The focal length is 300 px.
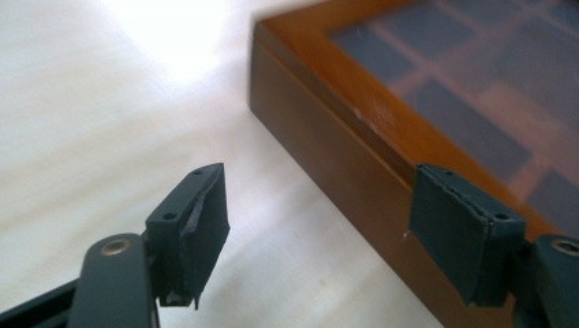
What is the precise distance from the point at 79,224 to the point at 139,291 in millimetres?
113

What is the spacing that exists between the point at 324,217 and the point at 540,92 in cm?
13.2

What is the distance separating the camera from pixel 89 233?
0.134m

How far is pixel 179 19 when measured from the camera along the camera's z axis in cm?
22.8

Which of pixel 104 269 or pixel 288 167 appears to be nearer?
pixel 104 269

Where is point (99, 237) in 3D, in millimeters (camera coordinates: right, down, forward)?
(-86, 34, 134)

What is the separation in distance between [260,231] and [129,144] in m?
0.088

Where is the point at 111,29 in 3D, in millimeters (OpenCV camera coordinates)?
(-127, -97, 211)

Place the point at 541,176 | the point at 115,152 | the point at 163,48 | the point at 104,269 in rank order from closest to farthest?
the point at 104,269
the point at 541,176
the point at 115,152
the point at 163,48

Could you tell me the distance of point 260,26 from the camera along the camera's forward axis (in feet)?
0.470

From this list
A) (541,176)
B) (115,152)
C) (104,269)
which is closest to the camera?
(104,269)

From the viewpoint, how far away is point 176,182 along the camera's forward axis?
153 mm

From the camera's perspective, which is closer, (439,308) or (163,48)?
(439,308)

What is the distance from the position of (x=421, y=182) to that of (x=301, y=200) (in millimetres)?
77

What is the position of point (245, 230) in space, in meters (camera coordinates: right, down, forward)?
(-0.021, 0.033, 0.145)

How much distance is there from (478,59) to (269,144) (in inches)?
4.94

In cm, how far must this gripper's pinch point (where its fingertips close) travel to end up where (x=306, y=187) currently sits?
5.0

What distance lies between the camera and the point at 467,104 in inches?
5.48

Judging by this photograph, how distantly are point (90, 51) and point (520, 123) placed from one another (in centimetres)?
25.5

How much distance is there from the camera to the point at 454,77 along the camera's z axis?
0.150 meters

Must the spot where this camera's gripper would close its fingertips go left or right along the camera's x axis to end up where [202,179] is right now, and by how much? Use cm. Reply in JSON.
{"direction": "left", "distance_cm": 3.4}

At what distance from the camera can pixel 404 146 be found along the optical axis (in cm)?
11.6

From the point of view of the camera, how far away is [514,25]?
0.621ft

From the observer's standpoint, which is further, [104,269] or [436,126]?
[436,126]

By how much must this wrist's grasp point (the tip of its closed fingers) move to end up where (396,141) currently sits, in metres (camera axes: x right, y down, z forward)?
(0.032, -0.015, 0.004)

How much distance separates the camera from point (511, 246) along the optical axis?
64mm

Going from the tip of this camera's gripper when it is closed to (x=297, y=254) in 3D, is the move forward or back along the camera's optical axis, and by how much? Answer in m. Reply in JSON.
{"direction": "forward", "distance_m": 0.029}
